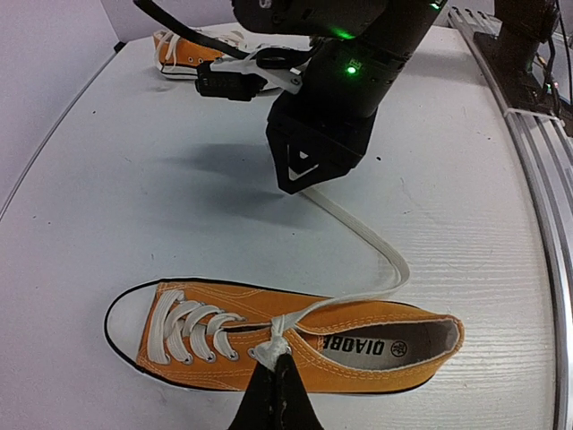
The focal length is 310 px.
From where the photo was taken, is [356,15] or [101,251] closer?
[356,15]

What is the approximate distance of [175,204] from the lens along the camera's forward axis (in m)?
0.299

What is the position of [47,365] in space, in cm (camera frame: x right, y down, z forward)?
(-23.5, 15.9, 21.9)

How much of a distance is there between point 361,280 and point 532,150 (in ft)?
0.840

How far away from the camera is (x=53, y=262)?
28.4cm

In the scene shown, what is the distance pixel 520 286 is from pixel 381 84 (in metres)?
0.207

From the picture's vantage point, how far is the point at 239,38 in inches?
15.10

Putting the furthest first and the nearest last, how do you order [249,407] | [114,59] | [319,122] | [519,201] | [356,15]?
[114,59]
[519,201]
[319,122]
[356,15]
[249,407]

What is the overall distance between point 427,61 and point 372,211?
11.16 inches

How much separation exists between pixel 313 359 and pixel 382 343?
6.4 cm

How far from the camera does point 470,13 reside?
0.434m

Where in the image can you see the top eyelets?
(252, 352)

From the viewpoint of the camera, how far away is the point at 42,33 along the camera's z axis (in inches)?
15.64

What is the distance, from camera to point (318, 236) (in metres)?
0.258

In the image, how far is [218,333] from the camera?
168mm

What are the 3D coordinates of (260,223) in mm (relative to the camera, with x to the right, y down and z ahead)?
(-16, 13, 273)

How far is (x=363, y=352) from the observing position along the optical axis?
0.185 metres

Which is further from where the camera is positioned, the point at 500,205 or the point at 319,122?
the point at 500,205
